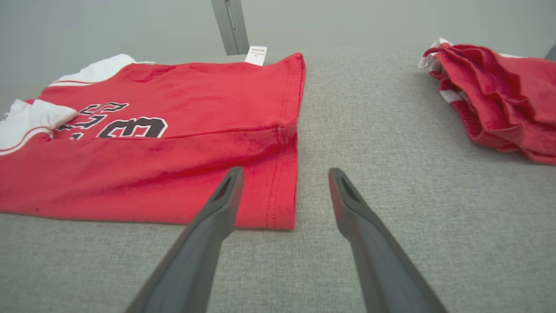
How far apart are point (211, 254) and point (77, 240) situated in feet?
0.540

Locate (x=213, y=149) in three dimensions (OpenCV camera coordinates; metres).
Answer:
(-0.052, -0.004, 0.173)

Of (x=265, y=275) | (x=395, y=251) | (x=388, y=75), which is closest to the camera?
(x=395, y=251)

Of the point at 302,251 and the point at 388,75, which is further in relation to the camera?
the point at 388,75

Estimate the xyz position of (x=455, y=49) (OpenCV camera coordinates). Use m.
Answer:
(0.179, -0.106, 0.210)

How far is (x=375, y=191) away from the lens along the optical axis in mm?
161

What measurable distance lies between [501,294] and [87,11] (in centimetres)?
94.3

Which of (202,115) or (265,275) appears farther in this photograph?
(202,115)

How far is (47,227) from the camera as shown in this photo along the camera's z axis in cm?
17.0

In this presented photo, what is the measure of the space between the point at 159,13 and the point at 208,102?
532 mm

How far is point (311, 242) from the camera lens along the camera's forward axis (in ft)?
0.470

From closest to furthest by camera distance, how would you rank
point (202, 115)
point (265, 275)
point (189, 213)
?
point (265, 275) → point (189, 213) → point (202, 115)

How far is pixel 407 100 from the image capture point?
0.746 feet

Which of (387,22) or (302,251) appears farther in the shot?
(387,22)

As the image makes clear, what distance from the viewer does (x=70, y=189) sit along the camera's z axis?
17.7 cm

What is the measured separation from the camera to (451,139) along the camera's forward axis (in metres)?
0.187

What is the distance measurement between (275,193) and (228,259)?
53mm

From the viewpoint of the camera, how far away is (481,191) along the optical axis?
0.505 ft

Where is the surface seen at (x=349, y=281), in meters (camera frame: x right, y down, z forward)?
(0.043, 0.076, 0.128)

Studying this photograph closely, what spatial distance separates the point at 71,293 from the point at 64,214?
6.7cm

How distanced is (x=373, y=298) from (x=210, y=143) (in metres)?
0.148

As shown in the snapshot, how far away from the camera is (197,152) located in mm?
175

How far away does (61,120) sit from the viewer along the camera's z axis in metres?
0.252
